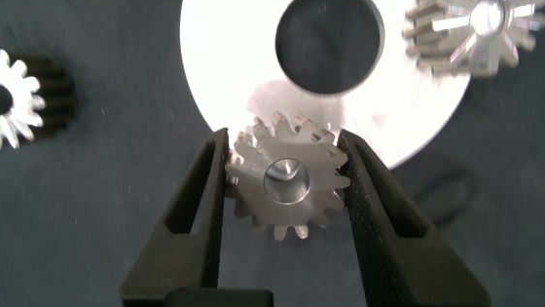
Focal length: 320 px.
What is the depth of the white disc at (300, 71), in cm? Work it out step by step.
Actual span ≈ 10.7 cm
Edge pixels: (185, 71), (419, 71)
Apparent span = 419 − 185 = 234 px
Distance from the camera = focal length × actual span ÷ apparent span = 320 × 10.7 ÷ 234 = 14.6 cm
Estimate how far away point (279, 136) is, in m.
0.101
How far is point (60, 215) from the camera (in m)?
0.169
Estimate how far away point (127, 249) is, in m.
0.173
